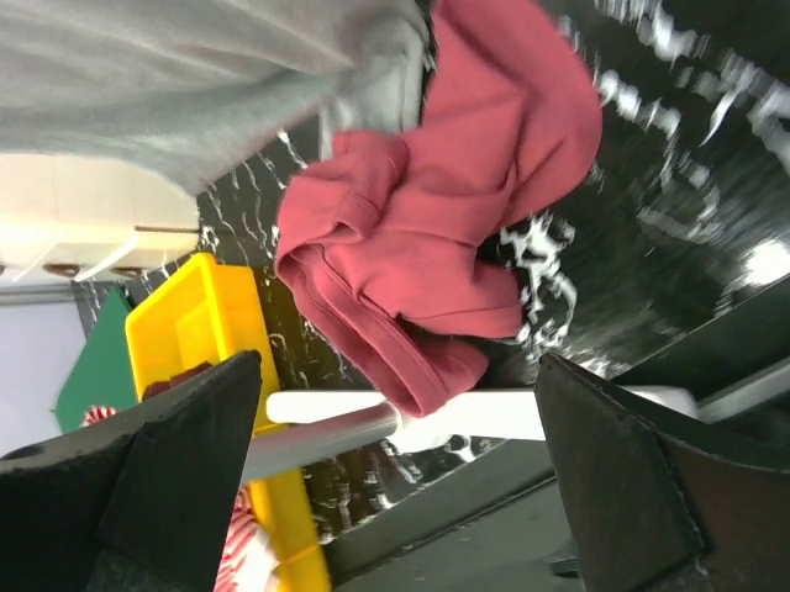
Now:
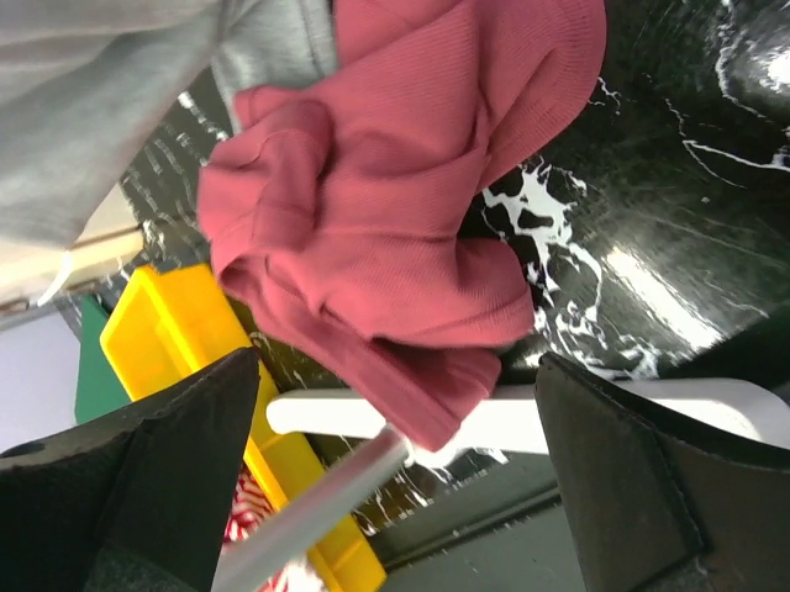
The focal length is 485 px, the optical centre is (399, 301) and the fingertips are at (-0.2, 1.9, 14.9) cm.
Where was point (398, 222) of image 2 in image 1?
[441, 227]
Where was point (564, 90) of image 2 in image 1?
[569, 167]
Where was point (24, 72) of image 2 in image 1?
[218, 72]
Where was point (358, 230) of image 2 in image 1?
[410, 228]
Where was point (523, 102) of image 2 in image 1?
[541, 171]
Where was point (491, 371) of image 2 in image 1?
[479, 367]
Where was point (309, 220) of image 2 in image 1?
[376, 216]
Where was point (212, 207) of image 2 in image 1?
[295, 204]
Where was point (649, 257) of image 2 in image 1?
[610, 289]
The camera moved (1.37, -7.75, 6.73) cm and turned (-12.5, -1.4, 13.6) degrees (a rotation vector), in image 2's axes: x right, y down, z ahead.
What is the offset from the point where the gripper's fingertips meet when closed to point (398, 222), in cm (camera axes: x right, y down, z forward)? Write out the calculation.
Match in image 1: (441, 227)
Lens distortion: small
Without the rotation = (441, 227) rotated by (12.5, 1.4, -13.6) degrees = (423, 104)
Disparity in y = 104 - 222 = -118 px
Pixels from centre = 104 - 301 = -197 px
Depth = (focal length × move down - pixels from centre × move ahead) / disparity = (485 × (-7.75) - (-197) × 6.73) / (-118) = (-3758.75 - (-1325.81)) / (-118) = -2432.94 / (-118) = 20.6 cm
Right of the camera = (x - centre x) × depth / focal length = (398 - 399) × 20.6 / 485 = 0.0 cm
Down from the camera = (y - centre y) × depth / focal length = (222 - 301) × 20.6 / 485 = -3.4 cm
Offset = (right, down, depth) - fingertips = (0.0, -3.4, 20.6) - (-0.2, 1.9, 14.9) = (0.2, -5.3, 5.7) cm
Between the fingers? no
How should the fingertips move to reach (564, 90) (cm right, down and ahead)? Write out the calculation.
Match in image 1: (569, 167)
Lens distortion: small
Without the rotation = (569, 167) rotated by (12.5, 1.4, -13.6) degrees = (547, -1)
Disparity in y = -1 - 90 = -91 px
Pixels from centre = -1 - 301 = -302 px
Depth = (focal length × move down - pixels from centre × move ahead) / disparity = (485 × (-7.75) - (-302) × 6.73) / (-91) = (-3758.75 - (-2032.46)) / (-91) = -1726.29 / (-91) = 19.0 cm
Right of the camera = (x - centre x) × depth / focal length = (564 - 399) × 19.0 / 485 = 6.5 cm
Down from the camera = (y - centre y) × depth / focal length = (90 - 301) × 19.0 / 485 = -8.3 cm
Offset = (right, down, depth) - fingertips = (6.5, -8.3, 19.0) - (-0.2, 1.9, 14.9) = (6.7, -10.2, 4.1) cm
Between the fingers? no
